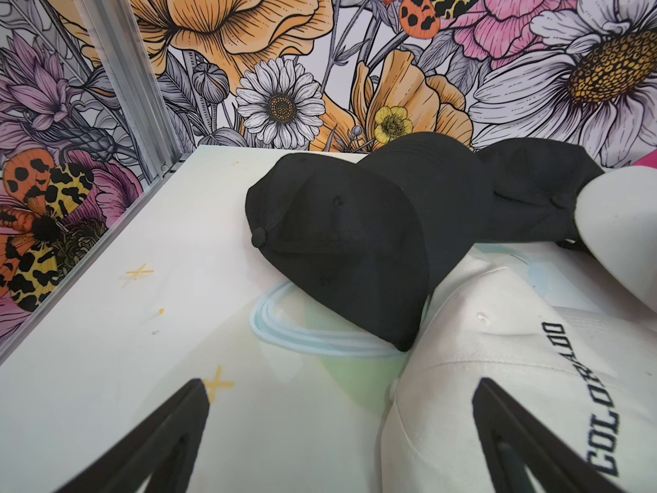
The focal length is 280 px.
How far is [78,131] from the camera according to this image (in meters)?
0.319

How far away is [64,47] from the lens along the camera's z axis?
0.287m

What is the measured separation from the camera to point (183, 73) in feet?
1.257

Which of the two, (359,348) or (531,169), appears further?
(531,169)

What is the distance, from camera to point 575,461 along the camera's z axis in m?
0.062

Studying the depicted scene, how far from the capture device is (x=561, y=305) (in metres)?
0.237

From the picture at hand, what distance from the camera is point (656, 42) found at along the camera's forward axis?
30.8 centimetres

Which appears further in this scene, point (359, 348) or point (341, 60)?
point (341, 60)

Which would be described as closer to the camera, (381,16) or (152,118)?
(381,16)

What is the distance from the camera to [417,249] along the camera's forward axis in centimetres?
23.2

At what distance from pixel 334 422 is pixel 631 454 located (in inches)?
6.02

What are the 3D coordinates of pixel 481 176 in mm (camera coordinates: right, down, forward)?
(153, -66, 265)

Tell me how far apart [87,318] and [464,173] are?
1.166 feet

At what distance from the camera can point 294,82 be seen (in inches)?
14.79

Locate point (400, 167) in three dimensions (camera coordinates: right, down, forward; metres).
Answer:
(0.073, -0.075, 0.270)

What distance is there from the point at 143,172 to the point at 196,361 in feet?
0.943

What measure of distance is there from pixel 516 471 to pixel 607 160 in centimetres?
53.9
